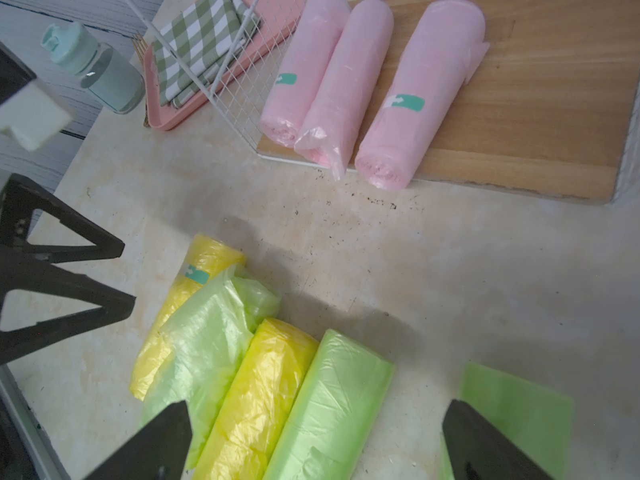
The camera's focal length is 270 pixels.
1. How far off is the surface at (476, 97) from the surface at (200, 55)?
about 37.4 centimeters
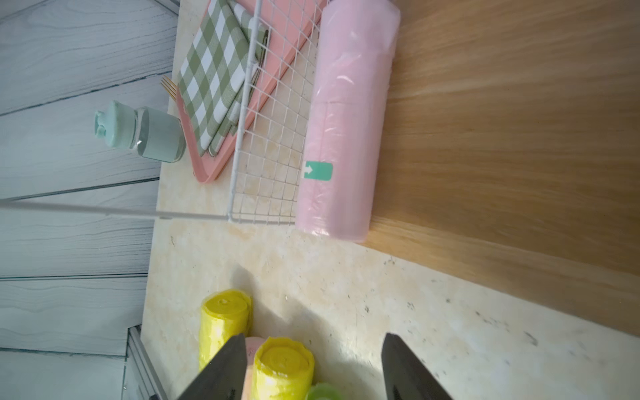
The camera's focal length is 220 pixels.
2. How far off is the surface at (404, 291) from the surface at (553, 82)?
about 13.1 centimeters
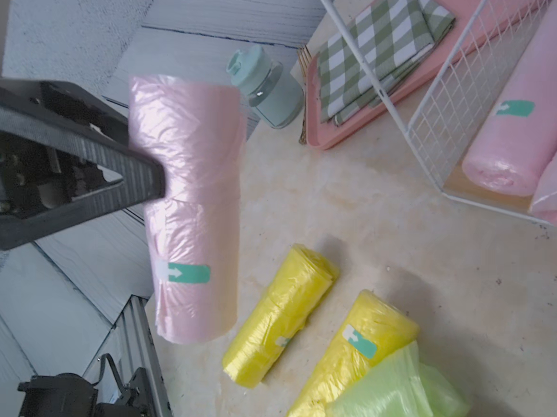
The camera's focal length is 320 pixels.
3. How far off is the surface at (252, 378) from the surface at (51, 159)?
about 23.4 centimeters
